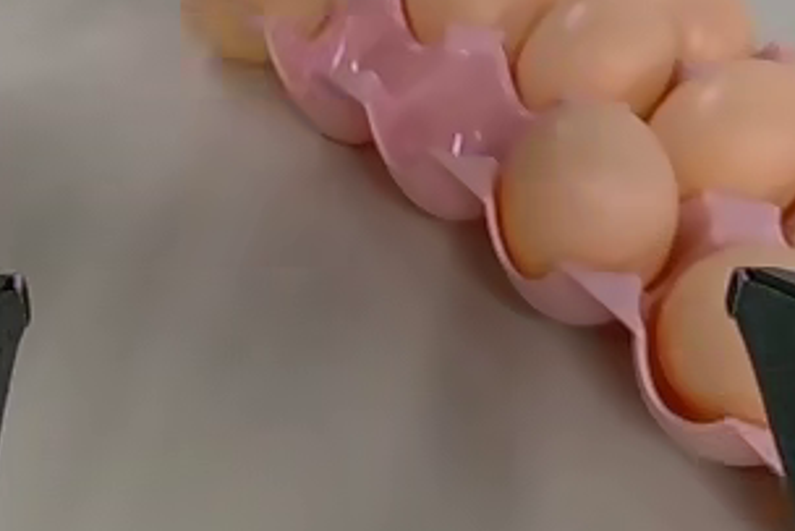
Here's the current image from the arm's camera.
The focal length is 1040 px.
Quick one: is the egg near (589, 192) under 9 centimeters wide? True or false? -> True.
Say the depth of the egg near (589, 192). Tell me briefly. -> The z-distance from the camera to the egg near (589, 192) is 23.0 centimeters.
